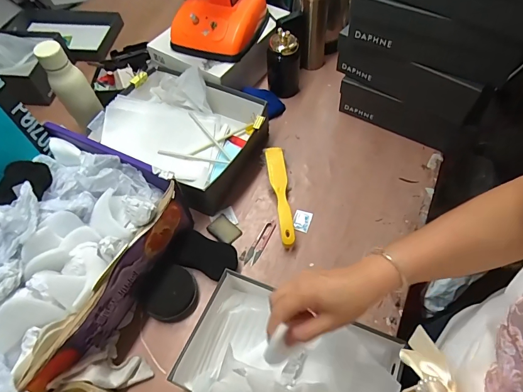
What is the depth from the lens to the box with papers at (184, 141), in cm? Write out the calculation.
Edges: (112, 99), (237, 181)
Real size across the view ≈ 32.5 cm
Apparent size = √((237 - 112)² + (181 - 99)²) = 149 px
Focal length ≈ 360 px
Distance from the camera = focal length · real size / apparent size = 360 · 32.5 / 149 = 78.5 cm
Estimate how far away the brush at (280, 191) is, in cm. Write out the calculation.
Edges: (272, 146), (291, 248)
Real size across the view ≈ 21.1 cm
Apparent size = √((291 - 272)² + (248 - 146)²) = 104 px
Distance from the camera = focal length · real size / apparent size = 360 · 21.1 / 104 = 73.0 cm
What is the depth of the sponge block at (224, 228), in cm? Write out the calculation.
Edges: (213, 220), (234, 241)
Real size across the view ≈ 5.9 cm
Apparent size = √((234 - 213)² + (241 - 220)²) = 30 px
Distance from the camera = focal length · real size / apparent size = 360 · 5.9 / 30 = 70.8 cm
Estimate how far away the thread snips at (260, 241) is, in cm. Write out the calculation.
Edges: (273, 223), (244, 265)
Real size across the view ≈ 10.0 cm
Apparent size = √((273 - 244)² + (265 - 223)²) = 51 px
Distance from the camera = focal length · real size / apparent size = 360 · 10.0 / 51 = 70.6 cm
